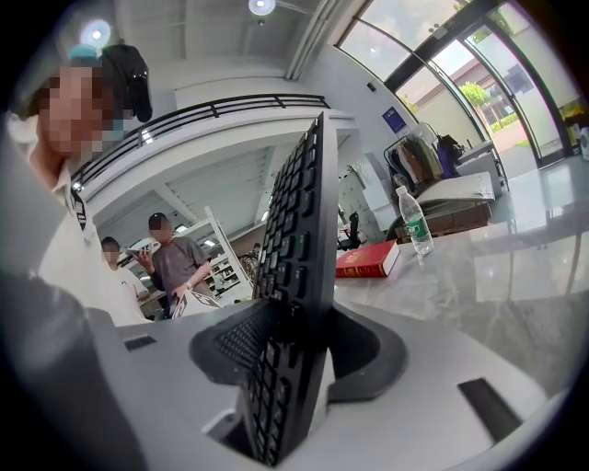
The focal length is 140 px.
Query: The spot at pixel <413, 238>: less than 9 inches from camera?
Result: No.
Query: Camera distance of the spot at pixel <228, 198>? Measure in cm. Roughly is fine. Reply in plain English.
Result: The z-distance from the camera to the spot at pixel <228, 198> is 340 centimetres.
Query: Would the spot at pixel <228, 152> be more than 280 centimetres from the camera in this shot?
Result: No.
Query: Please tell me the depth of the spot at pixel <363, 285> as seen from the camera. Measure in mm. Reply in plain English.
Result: The estimated depth of the spot at pixel <363, 285> from the camera is 413 millimetres.
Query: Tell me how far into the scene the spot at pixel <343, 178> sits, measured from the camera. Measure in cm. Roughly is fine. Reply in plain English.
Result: The spot at pixel <343, 178> appears at a camera distance of 312 centimetres.
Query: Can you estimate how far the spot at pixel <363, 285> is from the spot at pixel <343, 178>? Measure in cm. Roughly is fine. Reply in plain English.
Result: The real-world distance between the spot at pixel <343, 178> and the spot at pixel <363, 285> is approximately 322 centimetres.
